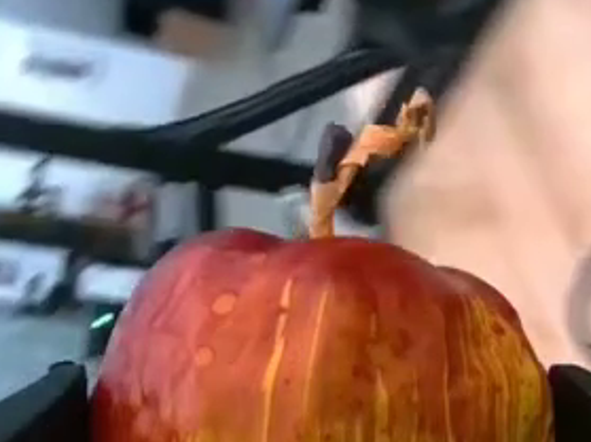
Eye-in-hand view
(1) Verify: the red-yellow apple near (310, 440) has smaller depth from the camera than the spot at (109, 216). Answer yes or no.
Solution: yes
